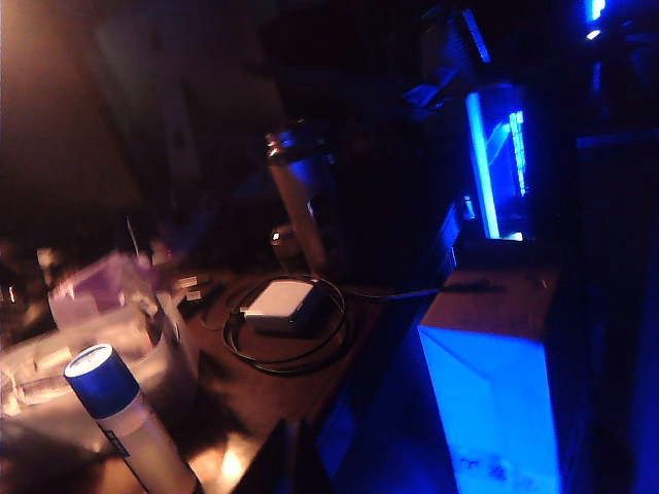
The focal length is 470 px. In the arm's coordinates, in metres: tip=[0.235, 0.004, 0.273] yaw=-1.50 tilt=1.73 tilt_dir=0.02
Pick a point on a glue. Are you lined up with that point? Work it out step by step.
Glue: pixel (128, 418)
Where the gripper would land if it went straight down: below the picture
Gap right in the picture: about -0.198 m
Gap up in the picture: about 0.201 m
Picture right, in the arm's axes = (cos(yaw), sin(yaw)) = (cos(-1.50), sin(-1.50)) = (0.071, -0.997)
Picture up, in the arm's axes = (-sin(yaw), cos(yaw)) = (0.997, 0.071)
Move = gap right * picture right + gap up * picture up = -0.198 * (0.071, -0.997) + 0.201 * (0.997, 0.071) = (0.186, 0.212) m
Goal = tip + move = (0.235, 0.004) + (0.186, 0.212) = (0.421, 0.216) m
Distance to move = sqrt(0.186^2 + 0.212^2) = 0.282 m
Lined up (within 0.02 m)? 0.282 >= 0.02, so no
